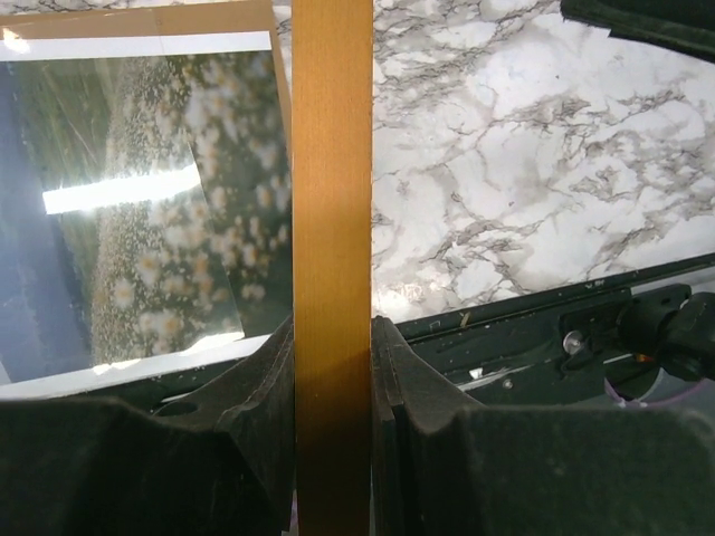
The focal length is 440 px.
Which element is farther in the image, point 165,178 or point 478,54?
point 478,54

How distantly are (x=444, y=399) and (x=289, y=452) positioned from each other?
0.04m

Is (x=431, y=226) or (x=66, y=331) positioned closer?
(x=66, y=331)

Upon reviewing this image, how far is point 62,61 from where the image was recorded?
1.195ft

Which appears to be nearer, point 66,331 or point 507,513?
point 507,513

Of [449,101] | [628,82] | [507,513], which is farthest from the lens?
[628,82]

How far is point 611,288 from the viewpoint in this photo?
0.54m

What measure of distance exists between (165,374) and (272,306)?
11.8 centimetres

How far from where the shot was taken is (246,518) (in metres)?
0.07

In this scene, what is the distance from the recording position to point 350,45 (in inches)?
3.93

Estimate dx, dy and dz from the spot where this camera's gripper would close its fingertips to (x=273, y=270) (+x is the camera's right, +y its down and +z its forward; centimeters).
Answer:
(-7.8, -2.1, 27.7)

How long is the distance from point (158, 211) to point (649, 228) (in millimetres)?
570

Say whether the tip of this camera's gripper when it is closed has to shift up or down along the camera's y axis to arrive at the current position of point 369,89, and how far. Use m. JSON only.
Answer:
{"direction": "up", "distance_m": 0.062}

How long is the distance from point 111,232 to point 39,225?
0.06 m

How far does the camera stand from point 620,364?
1.822 ft

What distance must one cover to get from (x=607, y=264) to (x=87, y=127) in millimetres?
575

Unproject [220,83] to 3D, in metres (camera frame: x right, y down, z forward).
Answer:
(-0.128, -0.174, 0.397)

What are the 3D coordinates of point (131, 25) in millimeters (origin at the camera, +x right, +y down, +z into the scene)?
(-199, -216, 376)

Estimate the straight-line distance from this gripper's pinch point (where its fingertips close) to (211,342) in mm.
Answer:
304

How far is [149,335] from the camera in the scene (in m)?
0.40

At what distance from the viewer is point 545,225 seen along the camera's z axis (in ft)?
1.66

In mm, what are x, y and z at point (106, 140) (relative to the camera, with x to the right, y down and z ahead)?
(-221, -116, 378)

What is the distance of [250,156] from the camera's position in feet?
1.34

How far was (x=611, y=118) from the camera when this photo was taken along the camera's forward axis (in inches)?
20.34

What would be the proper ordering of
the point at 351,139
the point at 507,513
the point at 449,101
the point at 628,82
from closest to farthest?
the point at 507,513 → the point at 351,139 → the point at 449,101 → the point at 628,82

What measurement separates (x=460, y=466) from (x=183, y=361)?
1.375ft

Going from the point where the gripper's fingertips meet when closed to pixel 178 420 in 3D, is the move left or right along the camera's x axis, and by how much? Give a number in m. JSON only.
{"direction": "left", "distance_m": 0.021}
